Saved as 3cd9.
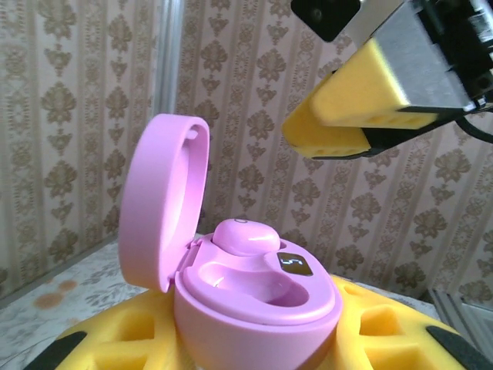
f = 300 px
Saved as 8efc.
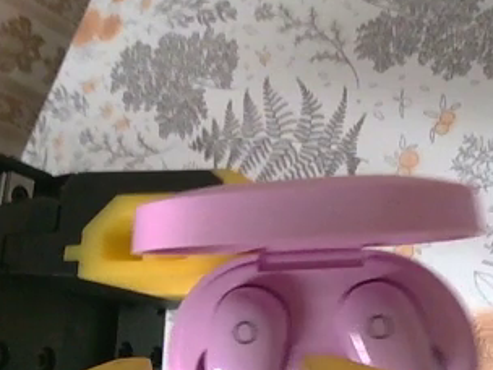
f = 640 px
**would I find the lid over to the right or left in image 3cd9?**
left

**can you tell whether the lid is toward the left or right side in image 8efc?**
right

